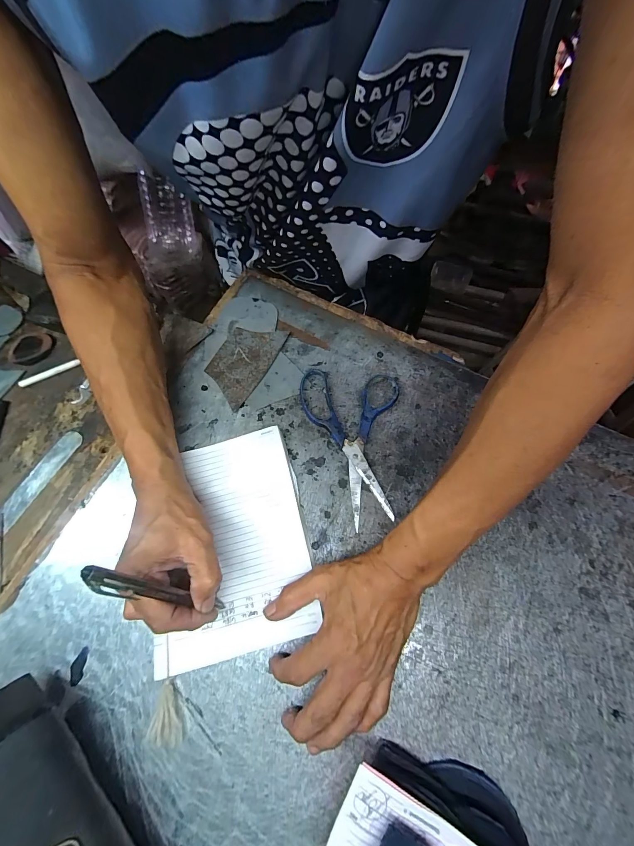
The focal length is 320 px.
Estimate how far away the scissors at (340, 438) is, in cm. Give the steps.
Opposite edges: (364, 386), (358, 533)
Actual size across the line of sight ≈ 15.8 cm
Size in the image = √((364 − 358)² + (533 − 386)²) = 147 px
Depth = focal length × actual size ÷ size in the image = 320 × 15.8 ÷ 147 = 34.4 cm
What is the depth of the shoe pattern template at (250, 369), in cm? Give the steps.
Opposite edges: (285, 332), (233, 411)
Actual size across the line of sight ≈ 11.4 cm
Size in the image = √((285 − 233)² + (411 − 332)²) = 95 px
Depth = focal length × actual size ÷ size in the image = 320 × 11.4 ÷ 95 = 38.4 cm
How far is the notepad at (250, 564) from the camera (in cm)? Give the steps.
Opposite edges: (234, 438), (234, 659)
Actual size across the line of sight ≈ 21.5 cm
Size in the image = 659 − 438 = 221 px
Depth = focal length × actual size ÷ size in the image = 320 × 21.5 ÷ 221 = 31.1 cm
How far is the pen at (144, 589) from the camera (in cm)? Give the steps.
Opposite edges: (80, 575), (193, 604)
Actual size across the line of sight ≈ 8.9 cm
Size in the image = √((193 − 80)² + (604 − 575)²) = 117 px
Depth = focal length × actual size ÷ size in the image = 320 × 8.9 ÷ 117 = 24.3 cm
